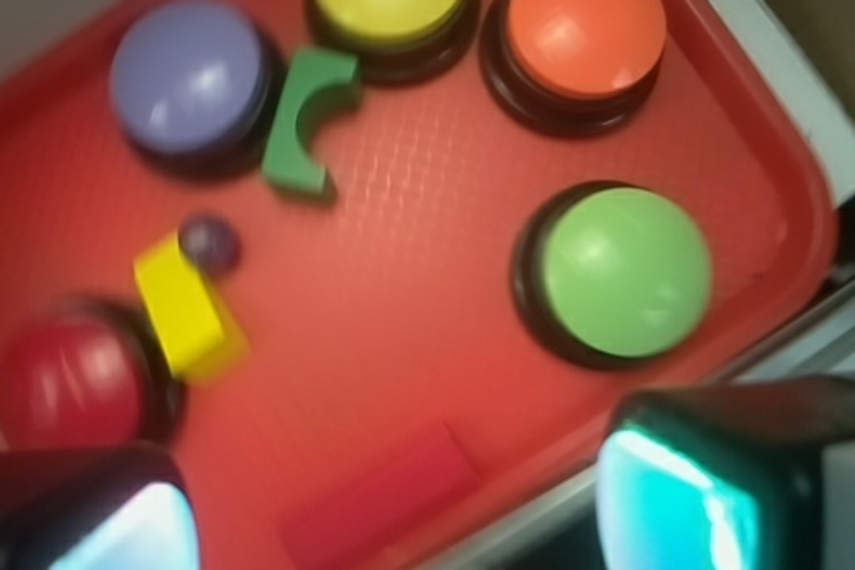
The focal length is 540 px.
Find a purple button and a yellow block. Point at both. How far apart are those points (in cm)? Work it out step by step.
Purple button: at (190, 64), depth: about 23.3 cm
Yellow block: at (202, 338), depth: about 23.6 cm
Offset in the image plane: about 12.0 cm
Depth offset = 23.6 - 23.3 = 0.3 cm
Total distance = sqrt(offset in the image plane^2 + depth offset^2) = sqrt(12.0^2 + 0.3^2) = 12.0 cm
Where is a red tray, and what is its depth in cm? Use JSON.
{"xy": [372, 302], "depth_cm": 25.7}
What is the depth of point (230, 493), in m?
0.25
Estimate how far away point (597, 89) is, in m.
0.23
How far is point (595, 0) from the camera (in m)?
0.23
